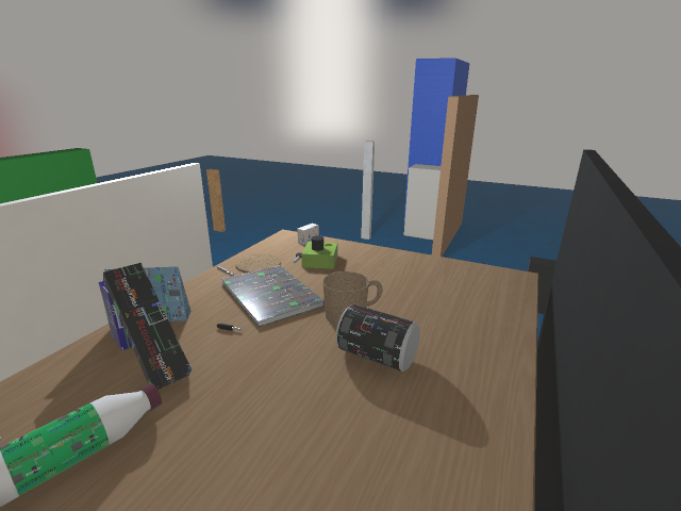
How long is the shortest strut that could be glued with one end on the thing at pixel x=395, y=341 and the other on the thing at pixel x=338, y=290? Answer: 27 mm.
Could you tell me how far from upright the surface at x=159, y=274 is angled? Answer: 0°.
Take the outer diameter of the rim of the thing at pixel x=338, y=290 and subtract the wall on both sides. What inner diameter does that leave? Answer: 79 mm.
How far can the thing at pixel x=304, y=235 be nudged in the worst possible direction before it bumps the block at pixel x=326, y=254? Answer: 60 mm.
